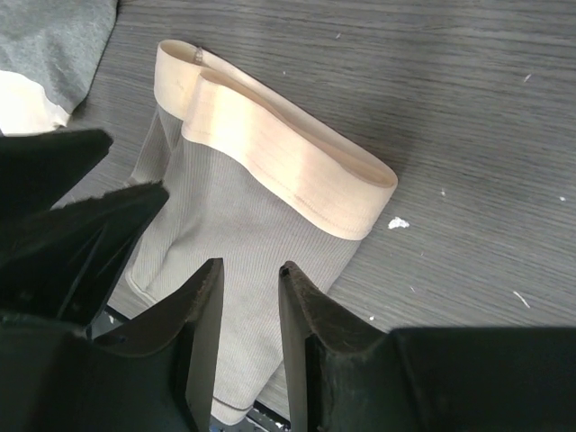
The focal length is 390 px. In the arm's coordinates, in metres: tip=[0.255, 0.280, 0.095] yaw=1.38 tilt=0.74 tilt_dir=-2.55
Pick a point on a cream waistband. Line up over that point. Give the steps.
Cream waistband: pixel (333, 182)
Spot straight below the gripper: (314, 219)
Offset right in the picture ≈ 0.008 m
Offset up in the picture ≈ 0.021 m
Picture right, in the arm's axes = (cos(yaw), sin(yaw)) = (cos(1.38), sin(1.38)) = (0.190, 0.982)
Picture up, in the arm's axes = (-sin(yaw), cos(yaw)) = (-0.982, 0.190)
Move = offset right · picture right + offset up · picture up = 0.008 · (0.190, 0.982) + 0.021 · (-0.982, 0.190) = (-0.019, 0.012) m
New position = tip + move = (0.255, 0.280) + (-0.019, 0.012) = (0.236, 0.292) m
Distance to move = √((-0.019)² + 0.012²) = 0.022 m
Lined up before moving (within 0.02 m)? 0.022 ≥ 0.02, so no
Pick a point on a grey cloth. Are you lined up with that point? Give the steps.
Grey cloth: pixel (225, 220)
Spot straight below the gripper: (314, 219)
Offset right in the picture ≈ -0.070 m
Offset up in the picture ≈ -0.022 m
Picture right, in the arm's axes = (cos(yaw), sin(yaw)) = (cos(1.38), sin(1.38)) = (0.190, 0.982)
Picture up, in the arm's axes = (-sin(yaw), cos(yaw)) = (-0.982, 0.190)
Move = offset right · picture right + offset up · picture up = -0.070 · (0.190, 0.982) + (-0.022) · (-0.982, 0.190) = (0.008, -0.073) m
New position = tip + move = (0.255, 0.280) + (0.008, -0.073) = (0.263, 0.207) m
Distance to move = √(0.008² + (-0.073)²) = 0.073 m
Lined up (within 0.02 m)? 0.073 ≥ 0.02, so no
